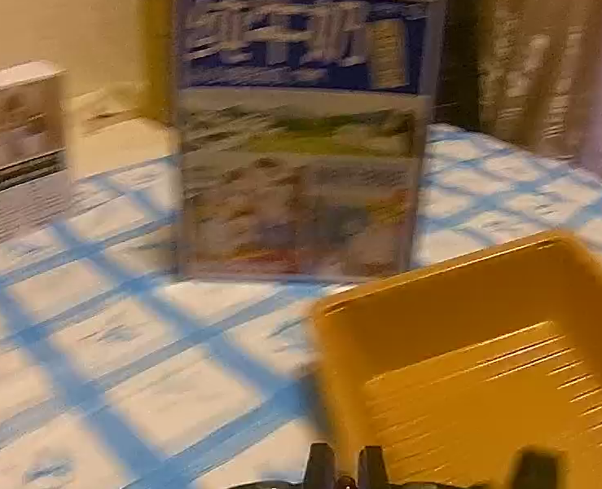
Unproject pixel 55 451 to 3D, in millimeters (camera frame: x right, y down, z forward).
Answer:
(-165, 132, 361)

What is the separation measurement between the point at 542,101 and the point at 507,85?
13.3 cm

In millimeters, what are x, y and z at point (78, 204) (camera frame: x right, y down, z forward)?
(-281, -55, 733)

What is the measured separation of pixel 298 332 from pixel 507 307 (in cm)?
17.0

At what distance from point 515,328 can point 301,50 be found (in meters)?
0.281

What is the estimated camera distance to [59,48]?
1.173 metres

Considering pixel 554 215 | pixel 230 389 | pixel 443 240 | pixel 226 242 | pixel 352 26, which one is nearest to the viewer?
pixel 230 389

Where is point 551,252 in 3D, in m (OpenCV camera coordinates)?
(0.189, 0.003, 0.433)

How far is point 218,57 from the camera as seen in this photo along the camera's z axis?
48.2 centimetres

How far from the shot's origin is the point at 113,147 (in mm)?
941

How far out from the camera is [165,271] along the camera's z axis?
1.912 ft

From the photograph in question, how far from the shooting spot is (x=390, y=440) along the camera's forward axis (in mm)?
378

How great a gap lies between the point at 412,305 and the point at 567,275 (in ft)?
0.410

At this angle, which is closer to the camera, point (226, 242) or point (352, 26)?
point (352, 26)

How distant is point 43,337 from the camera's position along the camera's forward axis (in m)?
0.478

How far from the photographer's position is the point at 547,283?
1.441 ft

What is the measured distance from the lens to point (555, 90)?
1.721m

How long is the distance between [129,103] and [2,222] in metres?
0.615

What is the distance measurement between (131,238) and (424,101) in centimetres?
34.1

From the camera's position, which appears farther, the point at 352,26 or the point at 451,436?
the point at 352,26

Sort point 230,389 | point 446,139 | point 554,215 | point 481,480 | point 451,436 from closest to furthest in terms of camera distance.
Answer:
point 481,480
point 451,436
point 230,389
point 554,215
point 446,139

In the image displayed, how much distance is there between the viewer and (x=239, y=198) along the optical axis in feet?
1.757

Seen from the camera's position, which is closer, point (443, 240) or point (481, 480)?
point (481, 480)
